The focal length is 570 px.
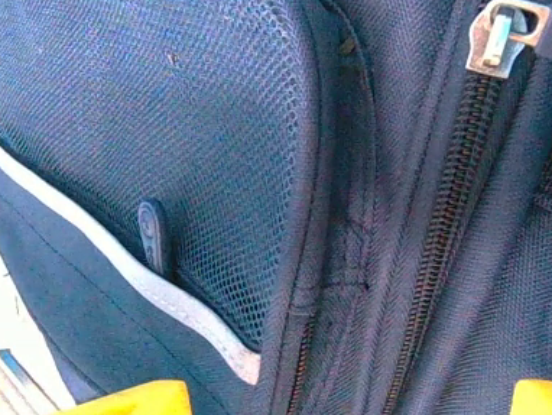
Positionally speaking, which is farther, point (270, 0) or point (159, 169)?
point (159, 169)

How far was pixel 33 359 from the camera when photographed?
1.846 ft

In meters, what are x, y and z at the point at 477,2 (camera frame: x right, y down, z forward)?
(0.038, -0.039, 0.103)

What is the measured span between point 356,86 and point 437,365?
0.074 metres

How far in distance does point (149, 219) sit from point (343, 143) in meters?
0.065

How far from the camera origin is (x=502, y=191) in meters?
0.118

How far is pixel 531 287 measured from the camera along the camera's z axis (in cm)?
12.9

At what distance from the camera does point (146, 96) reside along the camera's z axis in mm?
159

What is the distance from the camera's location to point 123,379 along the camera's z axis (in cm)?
20.2

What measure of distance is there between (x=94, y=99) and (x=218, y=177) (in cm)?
6.0

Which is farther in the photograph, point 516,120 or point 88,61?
point 88,61

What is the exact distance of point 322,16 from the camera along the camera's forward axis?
0.119m

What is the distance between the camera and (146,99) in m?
0.159

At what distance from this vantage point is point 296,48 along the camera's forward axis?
116 mm

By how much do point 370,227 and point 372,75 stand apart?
36 mm

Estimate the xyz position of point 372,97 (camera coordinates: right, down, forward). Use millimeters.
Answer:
(21, -24, 124)

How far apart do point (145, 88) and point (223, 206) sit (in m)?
0.042

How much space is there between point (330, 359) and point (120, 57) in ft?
0.335

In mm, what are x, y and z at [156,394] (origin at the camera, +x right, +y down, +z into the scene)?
(-18, 28, 88)

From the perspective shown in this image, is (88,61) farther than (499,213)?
Yes

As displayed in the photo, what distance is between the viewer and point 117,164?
0.177m
